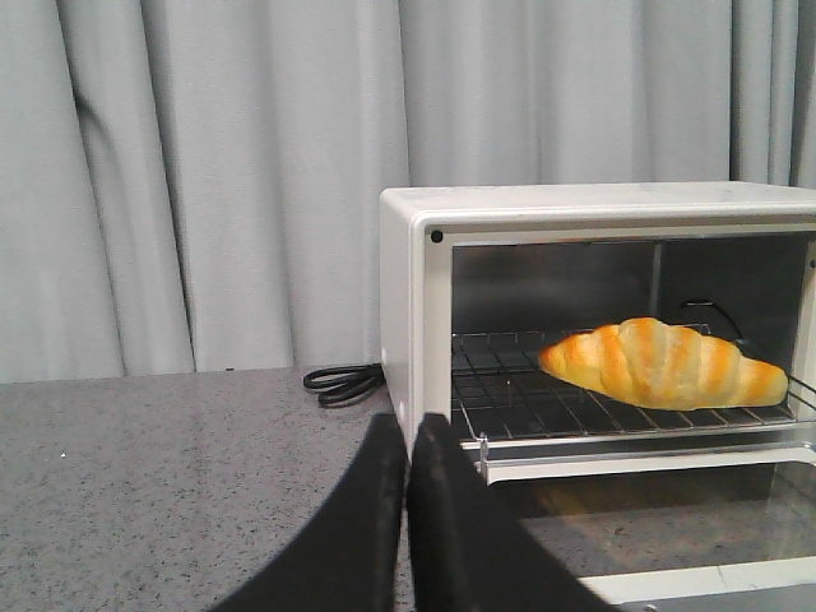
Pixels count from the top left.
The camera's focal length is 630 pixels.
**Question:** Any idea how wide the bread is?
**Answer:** approx. 2.2 inches

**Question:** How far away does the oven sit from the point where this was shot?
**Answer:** approx. 17.2 inches

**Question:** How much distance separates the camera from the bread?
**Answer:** approx. 15.7 inches

